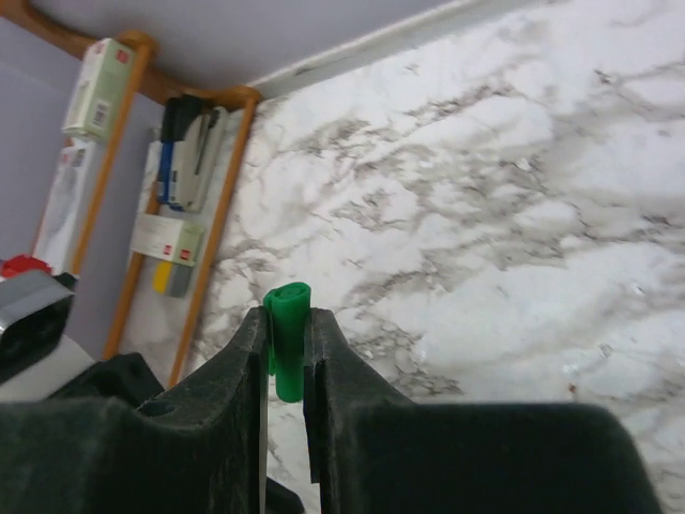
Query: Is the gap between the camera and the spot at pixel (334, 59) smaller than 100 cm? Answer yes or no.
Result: yes
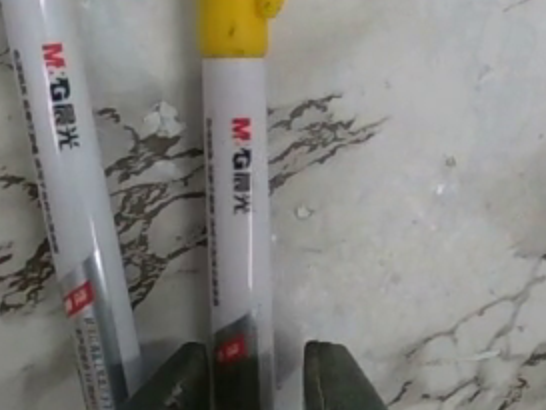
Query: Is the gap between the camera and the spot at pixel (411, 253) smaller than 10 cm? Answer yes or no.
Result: no
